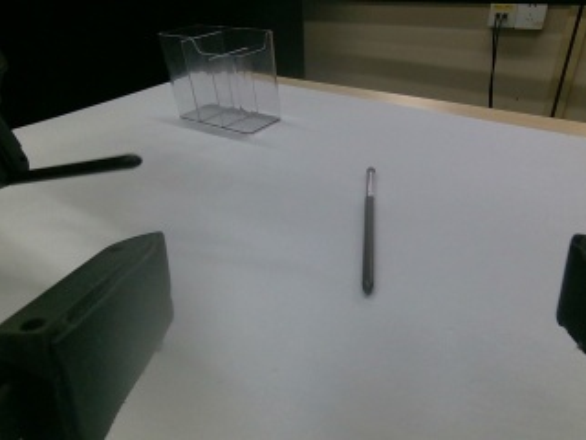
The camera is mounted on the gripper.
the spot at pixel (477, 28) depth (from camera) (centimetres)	133.9
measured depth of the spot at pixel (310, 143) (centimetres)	41.9
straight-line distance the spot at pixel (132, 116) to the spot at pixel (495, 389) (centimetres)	52.9
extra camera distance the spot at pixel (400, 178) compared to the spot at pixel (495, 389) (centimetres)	16.7
